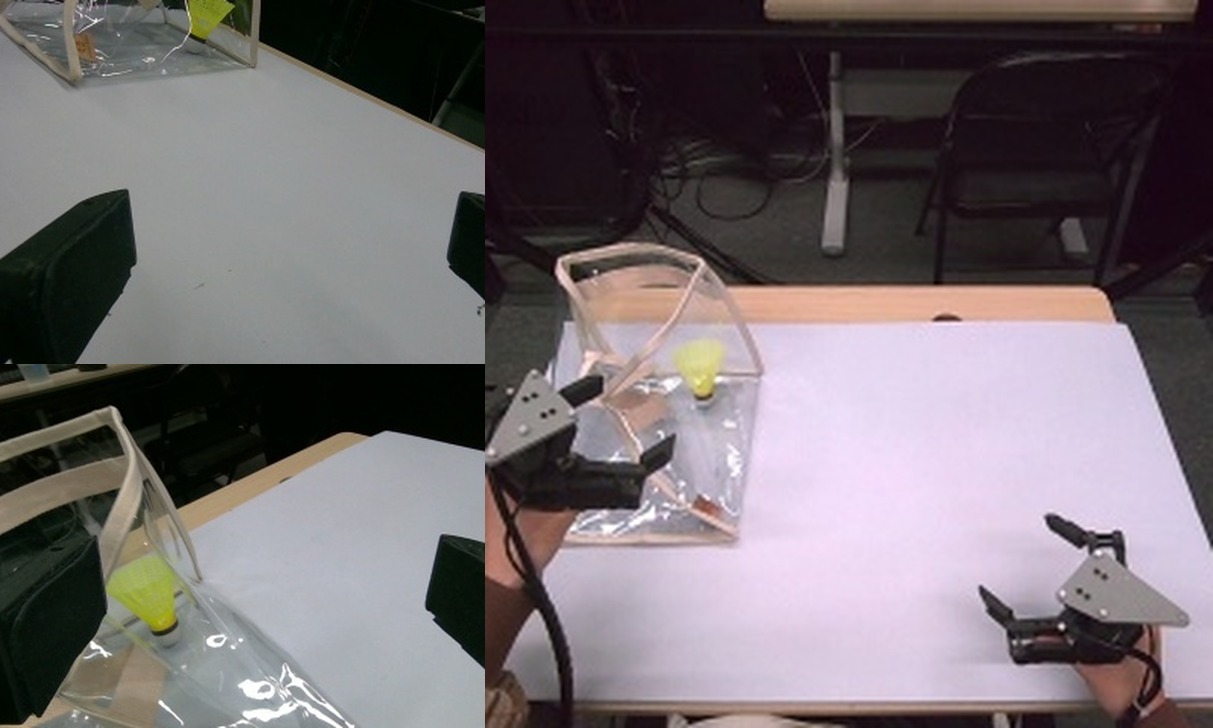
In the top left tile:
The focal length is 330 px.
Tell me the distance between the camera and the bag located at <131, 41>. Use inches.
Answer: 16.3 inches.
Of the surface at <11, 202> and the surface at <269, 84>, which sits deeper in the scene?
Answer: The surface at <269, 84>.
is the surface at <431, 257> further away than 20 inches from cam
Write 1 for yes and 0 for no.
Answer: 0
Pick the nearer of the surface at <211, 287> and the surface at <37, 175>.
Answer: The surface at <211, 287>.
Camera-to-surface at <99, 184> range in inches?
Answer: 8.5 inches.
